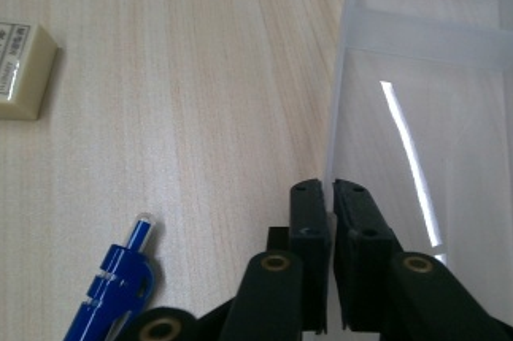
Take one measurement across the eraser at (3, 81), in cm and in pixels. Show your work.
True size ~ 3.3 cm
Edge pixels: (0, 118), (9, 23)
Apparent size = sqrt((9 - 0)**2 + (118 - 23)**2) = 95 px
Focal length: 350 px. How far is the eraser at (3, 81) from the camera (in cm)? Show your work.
Depth = focal length * true size / apparent size = 350 * 3.3 / 95 = 12.2 cm
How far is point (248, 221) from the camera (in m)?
0.11
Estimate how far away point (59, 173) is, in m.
0.12
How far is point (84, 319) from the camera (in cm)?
9.3
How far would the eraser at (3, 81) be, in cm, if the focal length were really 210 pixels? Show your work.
Depth = focal length * true size / apparent size = 210 * 3.3 / 95 = 7.3 cm
